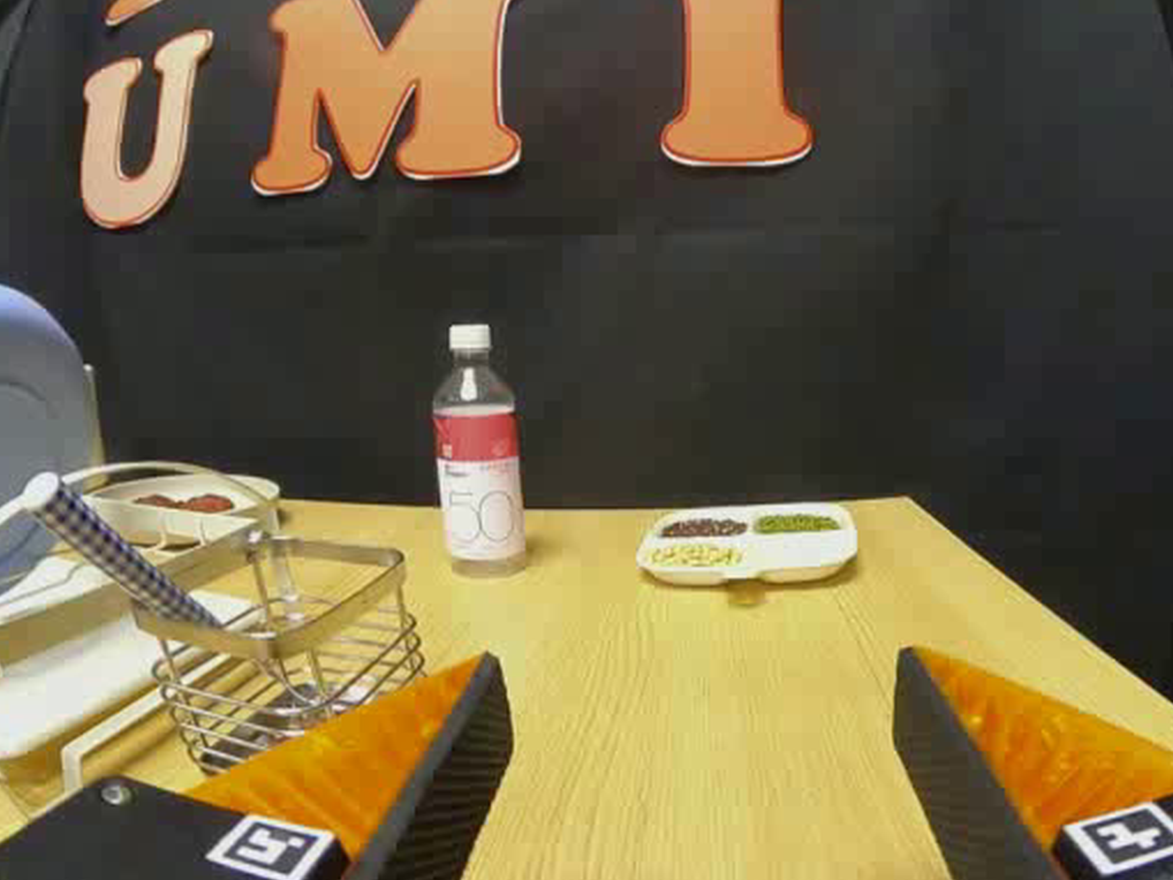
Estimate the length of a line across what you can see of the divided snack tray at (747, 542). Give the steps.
Physical size ≈ 14.9 cm
Edge pixels: (636, 552), (857, 541)
Apparent size = √((857 − 636)² + (552 − 541)²) = 221 px
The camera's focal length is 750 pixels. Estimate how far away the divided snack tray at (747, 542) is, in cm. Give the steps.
Distance from the camera = focal length × physical size ÷ apparent size = 750 × 14.9 ÷ 221 = 50.6 cm
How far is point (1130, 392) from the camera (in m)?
0.678
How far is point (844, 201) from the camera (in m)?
0.737
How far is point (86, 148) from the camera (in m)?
0.792
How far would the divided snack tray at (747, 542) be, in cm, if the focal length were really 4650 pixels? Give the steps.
Distance from the camera = focal length × physical size ÷ apparent size = 4650 × 14.9 ÷ 221 = 313.5 cm
